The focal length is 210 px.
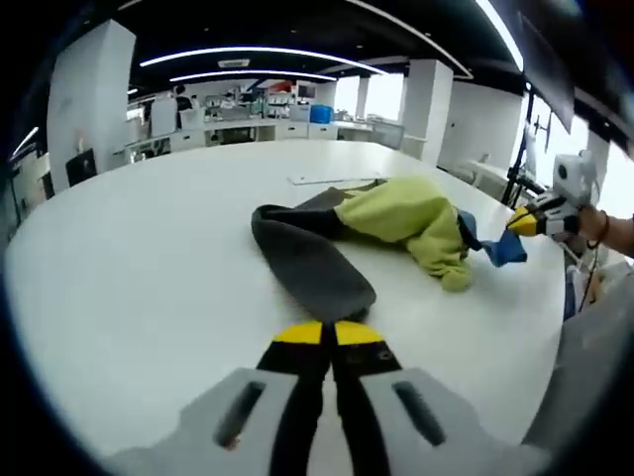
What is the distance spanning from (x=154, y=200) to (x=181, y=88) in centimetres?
452.3

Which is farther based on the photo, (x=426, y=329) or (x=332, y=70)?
(x=332, y=70)

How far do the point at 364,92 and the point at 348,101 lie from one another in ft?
2.191

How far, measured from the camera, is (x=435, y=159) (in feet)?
13.586

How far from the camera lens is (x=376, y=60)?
13.710 ft

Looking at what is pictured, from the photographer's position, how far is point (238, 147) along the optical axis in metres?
0.799

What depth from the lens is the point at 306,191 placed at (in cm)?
42.5

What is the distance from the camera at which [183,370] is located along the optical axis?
11.2 centimetres

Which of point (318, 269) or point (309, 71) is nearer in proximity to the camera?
point (318, 269)

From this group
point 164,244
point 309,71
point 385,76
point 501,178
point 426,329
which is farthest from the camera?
point 309,71

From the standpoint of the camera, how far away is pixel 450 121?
4128 millimetres

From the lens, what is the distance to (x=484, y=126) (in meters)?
3.368

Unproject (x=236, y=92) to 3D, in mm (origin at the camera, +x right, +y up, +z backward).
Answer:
(-2673, 4183, -4796)

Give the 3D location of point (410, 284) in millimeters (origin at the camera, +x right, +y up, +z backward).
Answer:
(101, -61, -230)

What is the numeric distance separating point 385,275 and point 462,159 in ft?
17.899

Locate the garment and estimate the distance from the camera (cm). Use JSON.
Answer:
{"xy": [397, 213], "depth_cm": 25.0}

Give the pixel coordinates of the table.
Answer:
[128, 258]

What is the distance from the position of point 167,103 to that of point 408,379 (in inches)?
98.49

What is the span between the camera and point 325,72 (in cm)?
584.3
